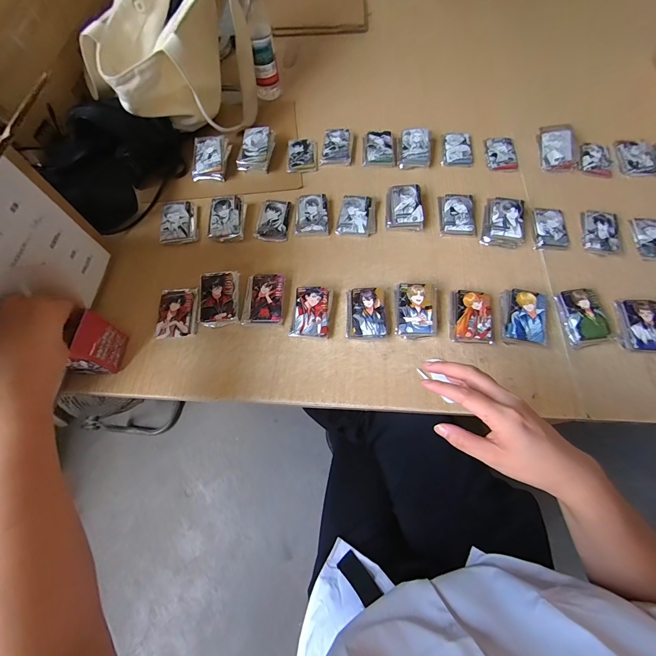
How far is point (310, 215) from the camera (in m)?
0.585
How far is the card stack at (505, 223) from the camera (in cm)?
57.8
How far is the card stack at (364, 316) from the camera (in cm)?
51.7
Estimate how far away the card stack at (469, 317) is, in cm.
51.2
